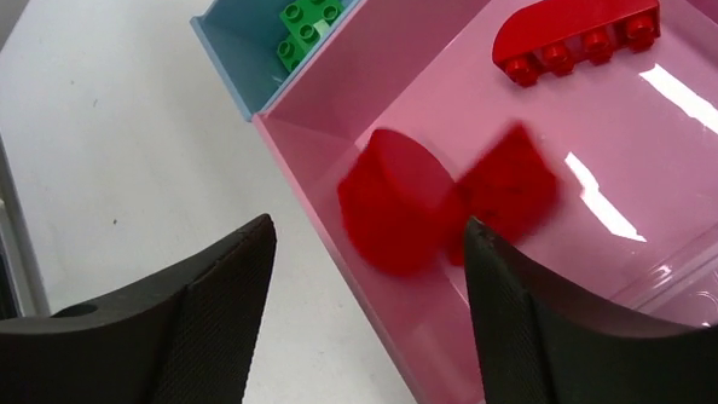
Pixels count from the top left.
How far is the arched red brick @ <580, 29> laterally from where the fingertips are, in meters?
right 0.081 m
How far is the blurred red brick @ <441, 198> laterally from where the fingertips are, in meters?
right 0.028 m
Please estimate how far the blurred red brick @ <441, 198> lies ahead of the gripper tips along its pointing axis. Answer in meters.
roughly 0.033 m
